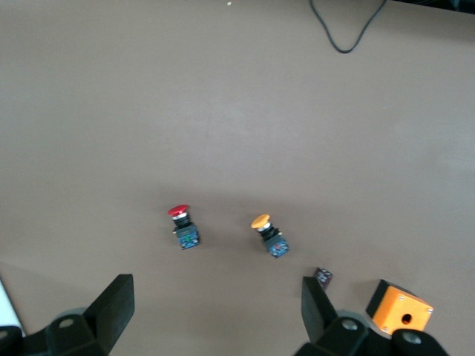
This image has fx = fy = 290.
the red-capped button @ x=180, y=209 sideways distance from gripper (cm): 9 left
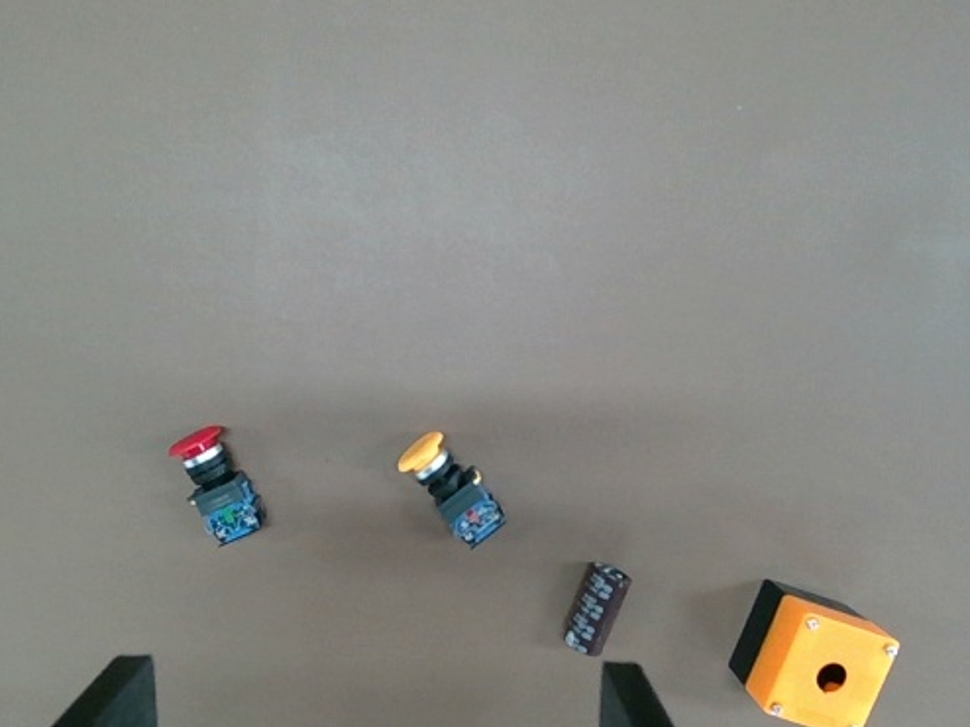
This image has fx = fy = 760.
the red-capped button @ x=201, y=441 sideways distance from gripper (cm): 14 left
